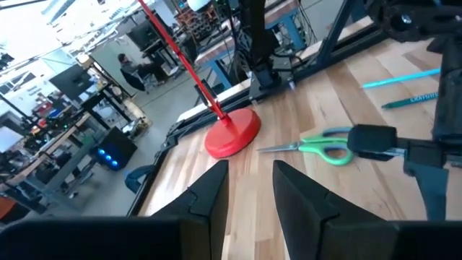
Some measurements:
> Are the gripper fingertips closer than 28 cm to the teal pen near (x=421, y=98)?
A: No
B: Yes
A: No
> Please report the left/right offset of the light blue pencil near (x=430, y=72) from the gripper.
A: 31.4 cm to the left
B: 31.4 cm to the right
B: 31.4 cm to the right
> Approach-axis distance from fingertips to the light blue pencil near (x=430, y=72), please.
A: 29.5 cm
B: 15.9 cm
A: 29.5 cm
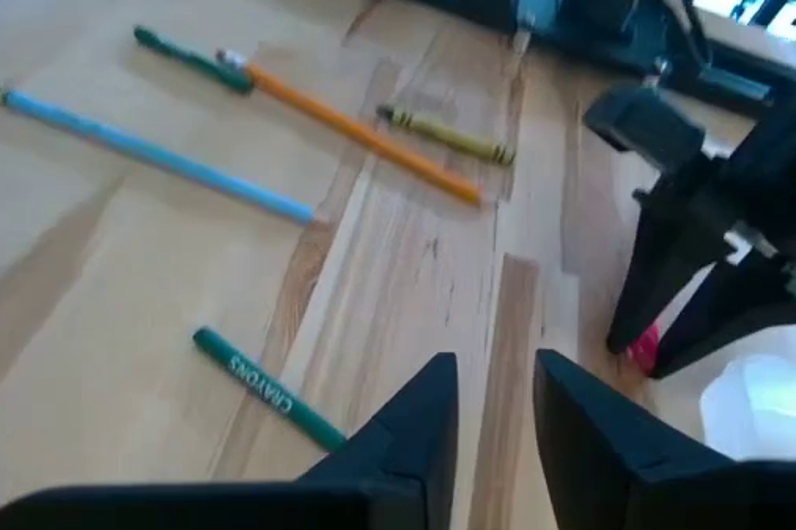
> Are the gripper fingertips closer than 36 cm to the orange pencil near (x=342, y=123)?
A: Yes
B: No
A: Yes
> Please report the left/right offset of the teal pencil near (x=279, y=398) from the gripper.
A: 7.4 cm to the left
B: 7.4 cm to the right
A: 7.4 cm to the left
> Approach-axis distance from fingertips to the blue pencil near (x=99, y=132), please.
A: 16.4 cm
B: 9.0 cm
A: 16.4 cm
